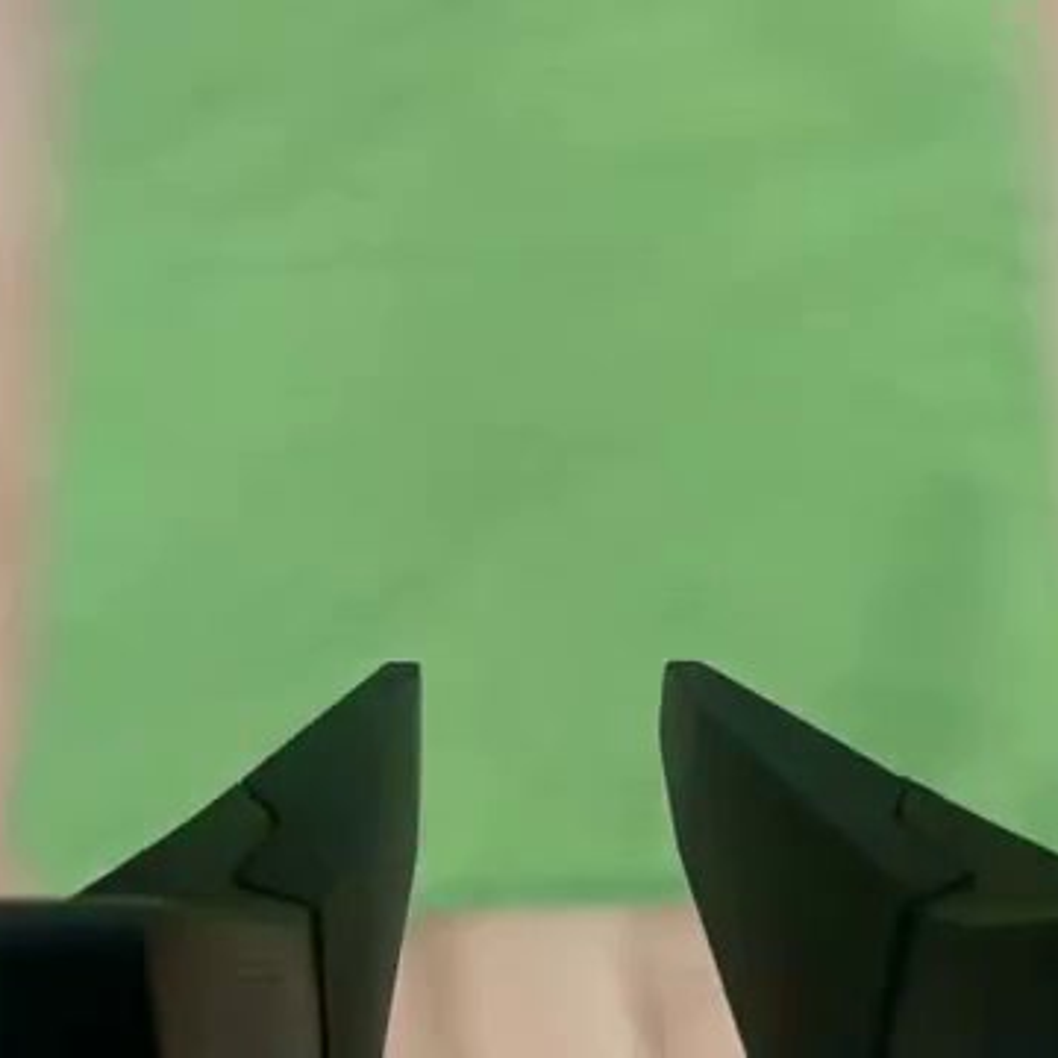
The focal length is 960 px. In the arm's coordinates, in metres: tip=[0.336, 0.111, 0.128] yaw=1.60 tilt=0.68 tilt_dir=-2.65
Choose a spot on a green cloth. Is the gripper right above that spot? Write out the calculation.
Green cloth: pixel (553, 401)
Spot straight below the gripper: (702, 736)
Offset right in the picture: about -0.035 m
Offset up in the picture: about 0.091 m
Picture right, in the arm's axes = (cos(yaw), sin(yaw)) = (cos(1.60), sin(1.60)) = (-0.029, 1.000)
Picture up, in the arm's axes = (-sin(yaw), cos(yaw)) = (-1.000, -0.029)
Move = offset right * picture right + offset up * picture up = -0.035 * (-0.029, 1.000) + 0.091 * (-1.000, -0.029) = (-0.090, -0.038) m
Target = tip + move = (0.336, 0.111) + (-0.090, -0.038) = (0.246, 0.073) m
Length of the move = sqrt((-0.090)^2 + (-0.038)^2) = 0.098 m
Lined up (within 0.02 m)? 0.098 >= 0.02, so no
